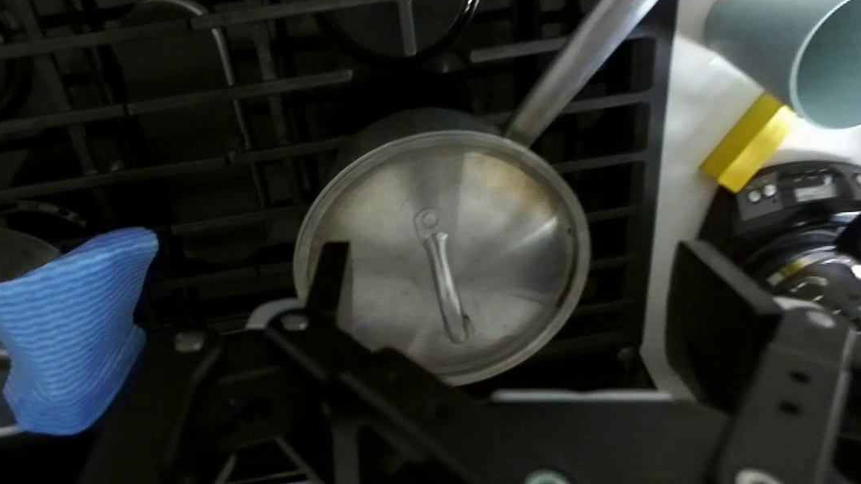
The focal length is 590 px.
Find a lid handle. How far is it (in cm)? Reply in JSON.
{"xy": [434, 239], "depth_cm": 37.1}
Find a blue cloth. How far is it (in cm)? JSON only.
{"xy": [57, 312], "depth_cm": 39.9}
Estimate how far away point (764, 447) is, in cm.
7.5
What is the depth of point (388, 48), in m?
0.446
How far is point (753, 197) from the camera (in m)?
0.519
